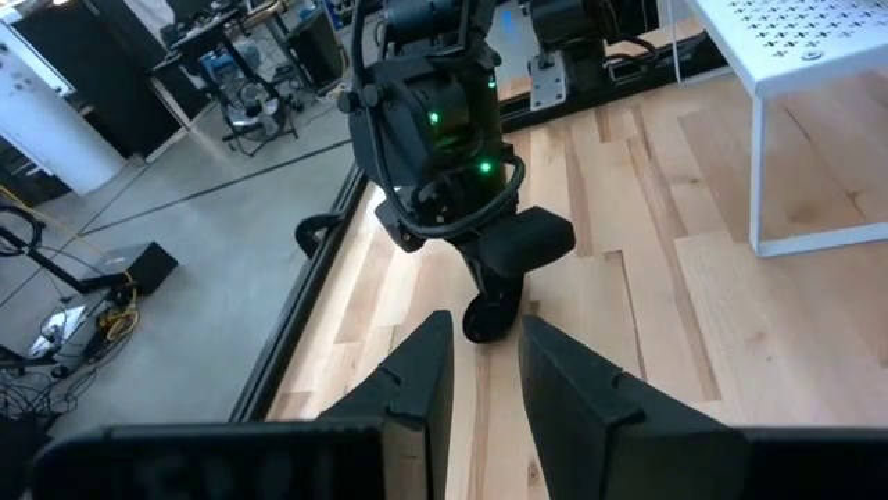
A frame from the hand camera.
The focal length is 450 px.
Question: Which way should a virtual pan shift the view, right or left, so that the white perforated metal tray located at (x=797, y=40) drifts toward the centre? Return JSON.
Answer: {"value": "right"}

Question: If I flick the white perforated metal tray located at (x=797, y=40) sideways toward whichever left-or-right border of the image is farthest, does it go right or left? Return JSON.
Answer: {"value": "left"}

